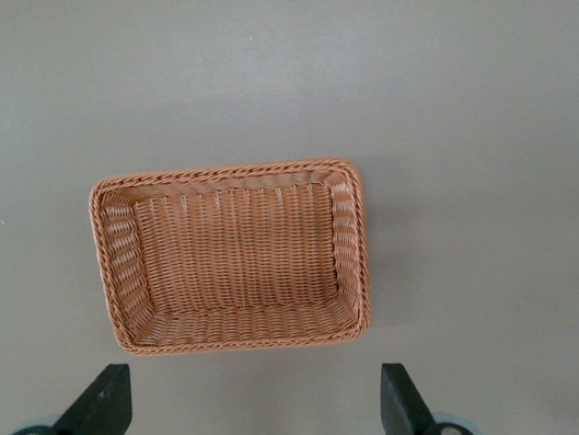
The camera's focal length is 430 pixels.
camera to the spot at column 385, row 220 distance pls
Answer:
22.9 in.
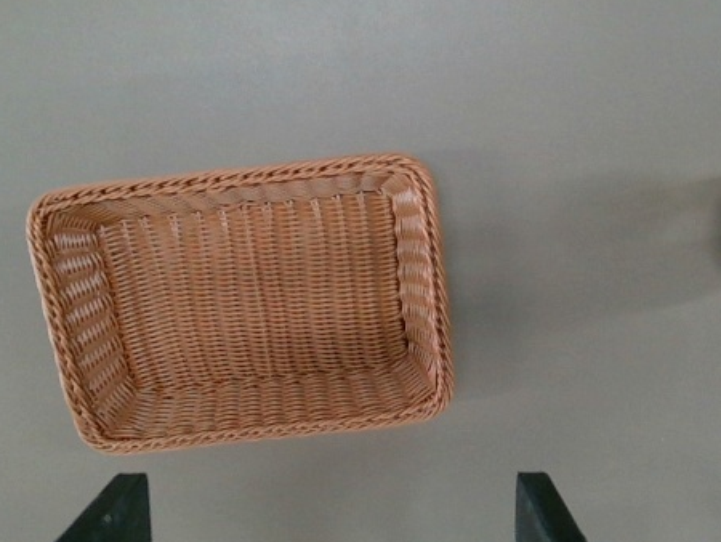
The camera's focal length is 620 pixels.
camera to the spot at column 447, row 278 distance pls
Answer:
23.1 in.
